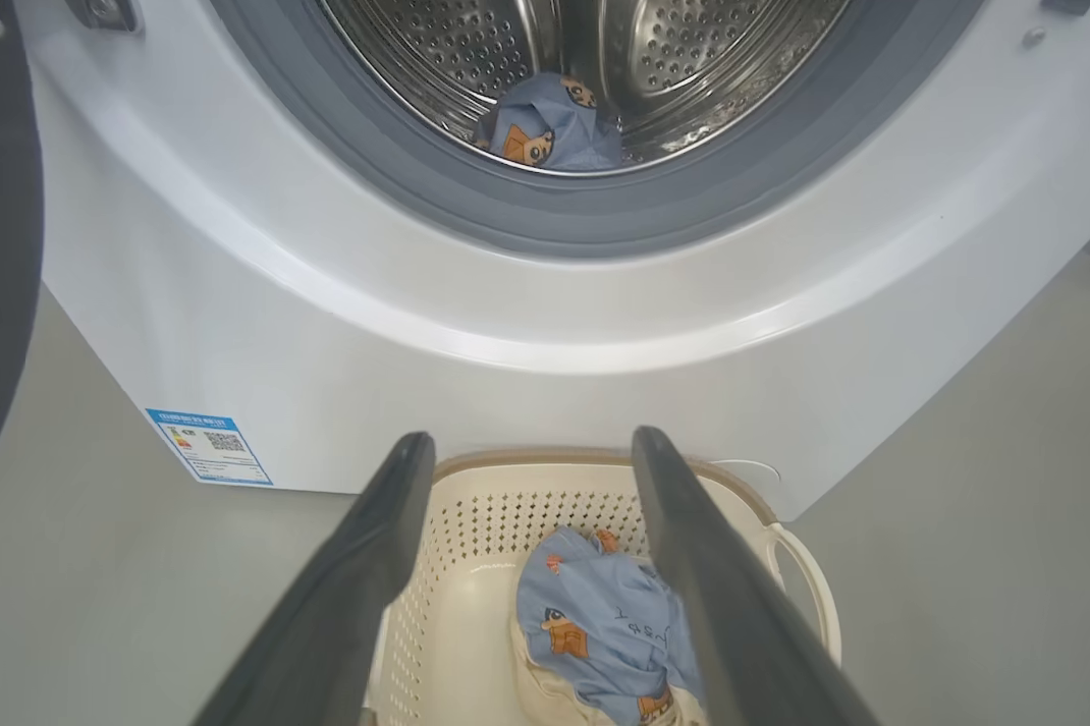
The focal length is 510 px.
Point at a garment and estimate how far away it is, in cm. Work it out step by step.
Location: (599, 609)
Edges: (527, 561), (683, 689)
Size in pixels = √((683 - 527)² + (689 - 561)²) = 202 px
True size ≈ 14.0 cm
Distance = focal length · true size / size in pixels = 510 · 14.0 / 202 = 35.3 cm
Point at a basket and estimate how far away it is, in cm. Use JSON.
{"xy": [508, 495], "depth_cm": 40.6}
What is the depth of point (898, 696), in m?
0.413
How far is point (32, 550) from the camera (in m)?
0.409
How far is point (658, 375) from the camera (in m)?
0.330
